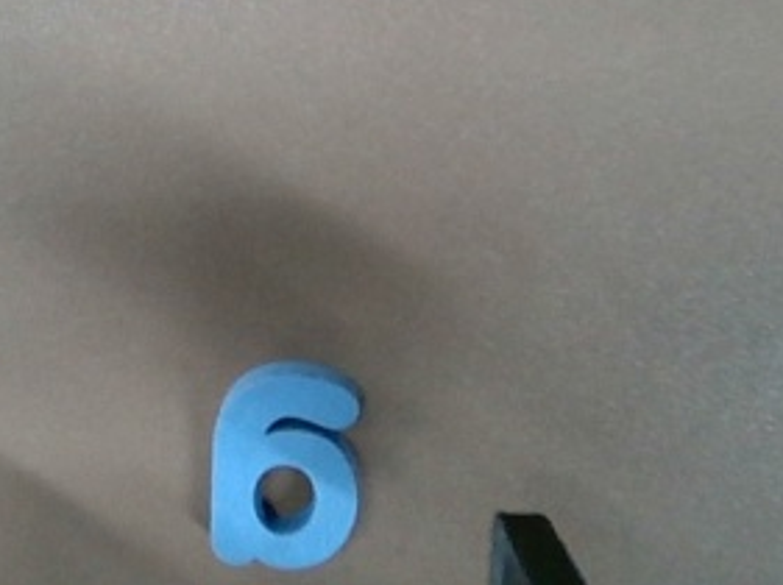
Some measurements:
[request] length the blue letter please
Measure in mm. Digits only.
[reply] 35
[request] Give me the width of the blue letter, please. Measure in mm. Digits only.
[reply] 23
